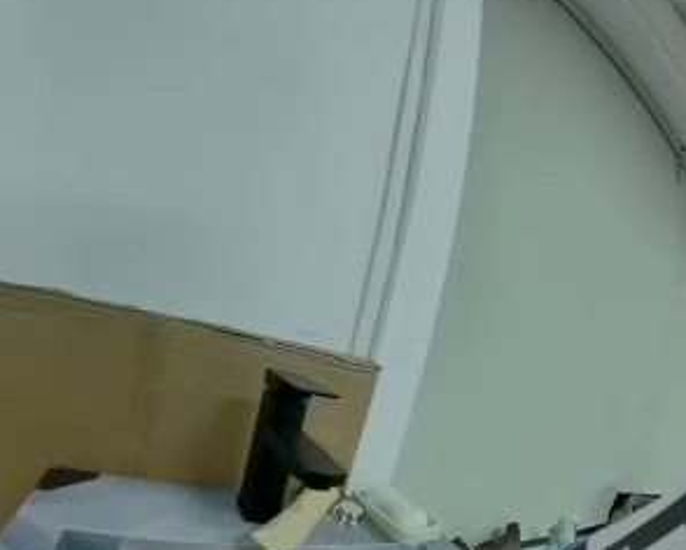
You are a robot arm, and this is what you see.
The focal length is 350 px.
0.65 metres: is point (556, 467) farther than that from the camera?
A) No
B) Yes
B
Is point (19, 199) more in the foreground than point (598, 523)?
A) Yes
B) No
A
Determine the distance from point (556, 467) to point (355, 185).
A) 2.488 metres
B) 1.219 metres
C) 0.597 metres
B
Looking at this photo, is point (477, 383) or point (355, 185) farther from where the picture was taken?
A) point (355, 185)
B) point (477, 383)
B
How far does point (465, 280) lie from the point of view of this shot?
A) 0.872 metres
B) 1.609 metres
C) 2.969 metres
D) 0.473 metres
A
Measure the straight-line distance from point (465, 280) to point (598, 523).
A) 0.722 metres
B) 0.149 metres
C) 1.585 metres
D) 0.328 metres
C
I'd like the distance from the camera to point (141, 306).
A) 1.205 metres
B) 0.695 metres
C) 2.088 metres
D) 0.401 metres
D
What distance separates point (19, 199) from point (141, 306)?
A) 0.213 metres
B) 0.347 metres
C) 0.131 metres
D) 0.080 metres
A
